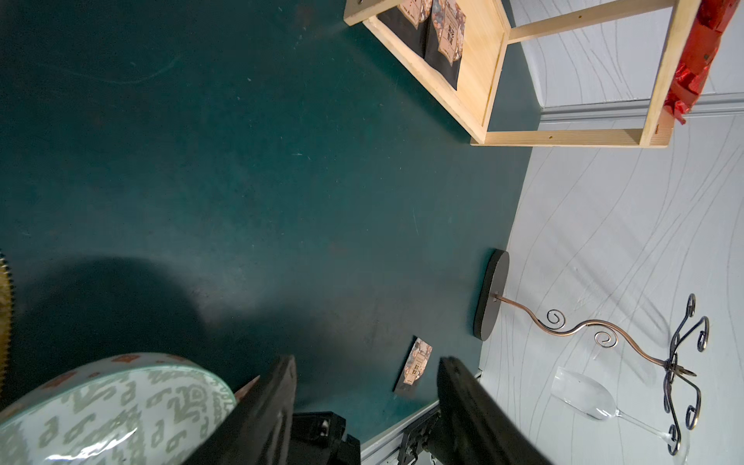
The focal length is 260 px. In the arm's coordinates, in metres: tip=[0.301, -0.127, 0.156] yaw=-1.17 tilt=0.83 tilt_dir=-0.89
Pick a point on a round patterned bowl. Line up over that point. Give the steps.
Round patterned bowl: pixel (133, 409)
Going straight down, the gripper lands at: (224, 259)
Offset right in the picture ≈ -0.066 m
Offset up in the picture ≈ -0.073 m
Picture right, in the arm's axes = (cos(yaw), sin(yaw)) = (cos(-1.17), sin(-1.17)) = (0.390, -0.921)
Picture up, in the arm's axes = (-sin(yaw), cos(yaw)) = (0.921, 0.390)
Move = offset right × picture right + offset up × picture up = -0.066 × (0.390, -0.921) + (-0.073) × (0.921, 0.390) = (-0.093, 0.032) m
New position = tip + move = (0.301, -0.127) + (-0.093, 0.032) = (0.208, -0.095) m
Distance to move = √((-0.093)² + 0.032²) = 0.098 m
Lined up already (within 0.02 m)? 0.098 ≥ 0.02, so no
